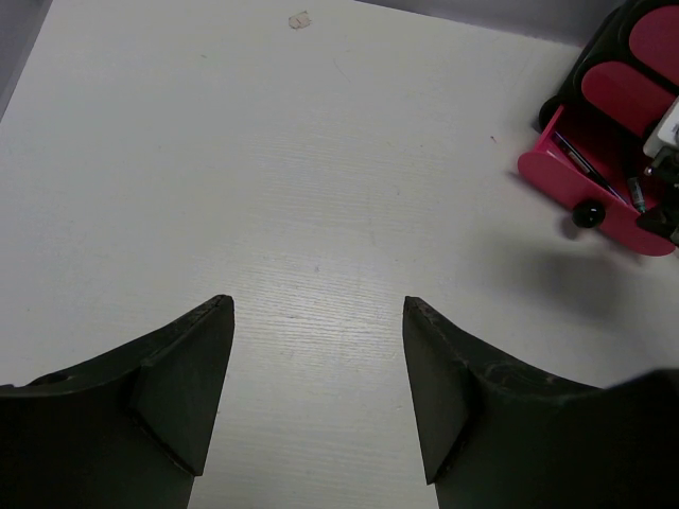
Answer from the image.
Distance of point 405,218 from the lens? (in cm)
42.8
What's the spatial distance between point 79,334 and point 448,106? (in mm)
445
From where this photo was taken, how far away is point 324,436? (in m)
0.352
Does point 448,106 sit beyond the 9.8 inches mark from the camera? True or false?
True.
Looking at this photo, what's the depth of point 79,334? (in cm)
35.0
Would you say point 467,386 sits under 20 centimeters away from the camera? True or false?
True.
